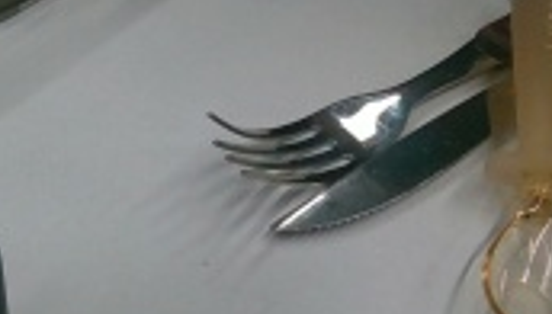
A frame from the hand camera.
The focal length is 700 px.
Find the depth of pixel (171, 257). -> 16.0 centimetres
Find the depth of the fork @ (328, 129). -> 18.9 centimetres
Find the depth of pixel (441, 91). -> 20.7 centimetres
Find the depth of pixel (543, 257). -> 16.8 centimetres
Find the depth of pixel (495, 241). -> 16.5 centimetres
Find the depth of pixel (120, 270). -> 15.6 centimetres
